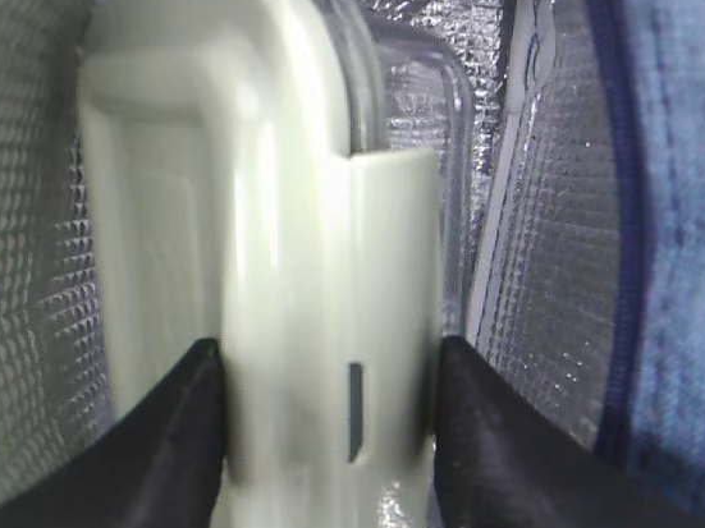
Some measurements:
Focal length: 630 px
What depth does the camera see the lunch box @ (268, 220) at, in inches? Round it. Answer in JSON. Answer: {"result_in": 4}
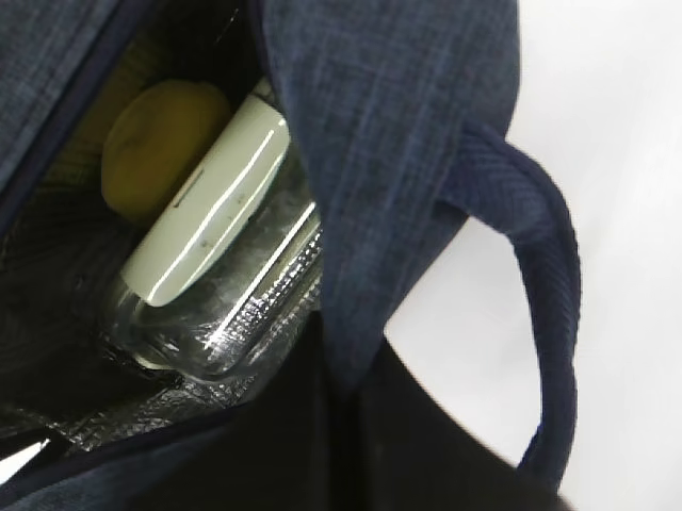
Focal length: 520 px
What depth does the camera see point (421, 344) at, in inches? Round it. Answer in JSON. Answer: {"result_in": 12}
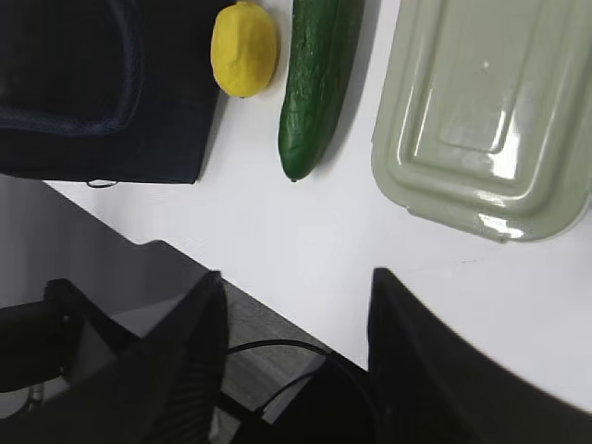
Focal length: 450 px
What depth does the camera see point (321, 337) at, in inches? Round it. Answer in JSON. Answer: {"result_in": 14}
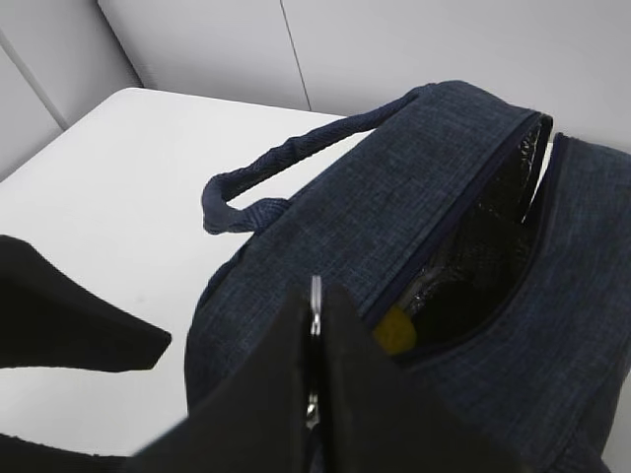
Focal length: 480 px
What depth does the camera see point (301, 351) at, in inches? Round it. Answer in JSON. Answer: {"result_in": 3}
